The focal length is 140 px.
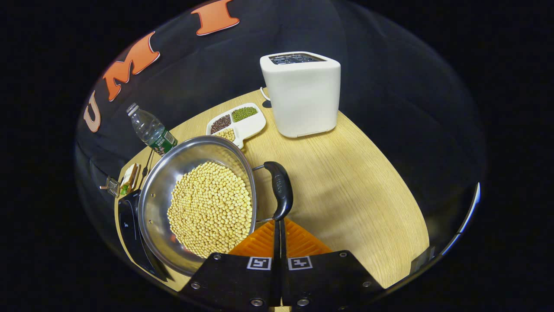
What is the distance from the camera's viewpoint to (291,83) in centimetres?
16.9

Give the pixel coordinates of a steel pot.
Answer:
(160, 203)

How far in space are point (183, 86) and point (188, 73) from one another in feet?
0.227

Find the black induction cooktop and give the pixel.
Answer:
[129, 225]

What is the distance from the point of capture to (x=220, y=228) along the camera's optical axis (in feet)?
0.588

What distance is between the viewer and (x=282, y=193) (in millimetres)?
131

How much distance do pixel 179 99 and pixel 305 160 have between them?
599 mm

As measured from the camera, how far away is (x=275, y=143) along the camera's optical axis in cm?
28.0

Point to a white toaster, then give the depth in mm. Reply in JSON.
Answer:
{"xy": [300, 93], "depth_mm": 184}

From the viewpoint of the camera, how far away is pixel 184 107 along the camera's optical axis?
0.480 m

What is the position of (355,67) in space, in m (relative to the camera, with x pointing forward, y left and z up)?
(0.422, -0.354, 0.473)

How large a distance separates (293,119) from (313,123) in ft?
0.124

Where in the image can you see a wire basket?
(112, 186)

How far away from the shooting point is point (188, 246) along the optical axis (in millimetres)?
159

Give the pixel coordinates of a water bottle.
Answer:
(149, 130)

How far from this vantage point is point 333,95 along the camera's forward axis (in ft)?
0.624

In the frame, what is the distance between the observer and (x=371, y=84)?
1.406ft

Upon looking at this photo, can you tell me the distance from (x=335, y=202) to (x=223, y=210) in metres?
0.176

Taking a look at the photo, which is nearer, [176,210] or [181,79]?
[176,210]

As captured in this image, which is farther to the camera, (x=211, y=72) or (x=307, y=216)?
(x=211, y=72)

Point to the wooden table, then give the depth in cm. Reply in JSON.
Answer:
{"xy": [368, 195], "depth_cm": 17.5}

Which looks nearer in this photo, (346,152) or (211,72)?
(346,152)

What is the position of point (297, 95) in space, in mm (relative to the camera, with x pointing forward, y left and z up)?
(188, -29, 109)
